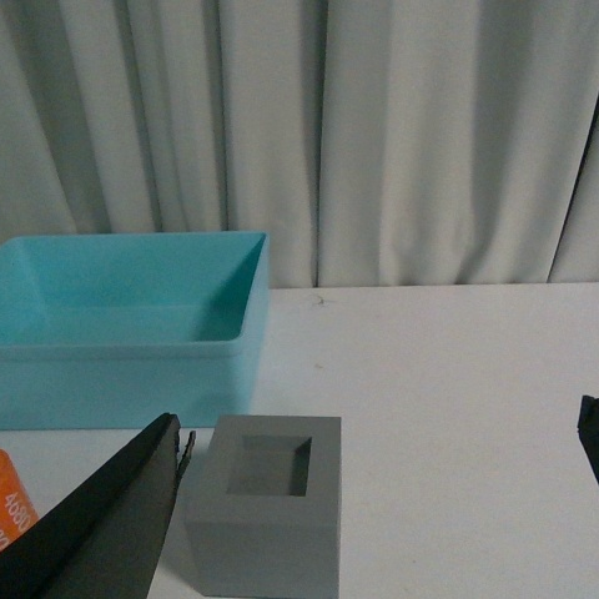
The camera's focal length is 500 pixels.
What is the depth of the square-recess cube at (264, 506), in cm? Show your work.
Real span ~ 9.0 cm
Opposite edges: (187, 505), (340, 508)
Span in pixels = sqrt((340 - 187)**2 + (508 - 505)**2) = 153 px
Depth = focal length * real span / span in pixels = 500 * 9.0 / 153 = 29.4 cm
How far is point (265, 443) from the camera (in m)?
0.346
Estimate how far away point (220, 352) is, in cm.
40.6
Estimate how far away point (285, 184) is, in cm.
61.5
